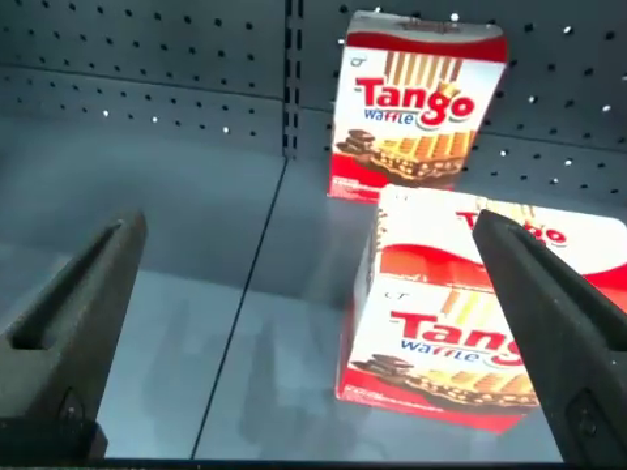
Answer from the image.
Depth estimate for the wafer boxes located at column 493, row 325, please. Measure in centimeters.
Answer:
16.4 centimeters
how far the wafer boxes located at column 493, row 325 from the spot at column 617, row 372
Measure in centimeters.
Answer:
9.3 centimeters
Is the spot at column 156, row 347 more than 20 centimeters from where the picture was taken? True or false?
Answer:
true
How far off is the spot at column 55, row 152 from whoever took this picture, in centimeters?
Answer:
38.9 centimeters
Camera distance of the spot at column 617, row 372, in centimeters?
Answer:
7.3 centimeters
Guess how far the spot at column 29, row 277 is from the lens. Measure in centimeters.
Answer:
31.1 centimeters
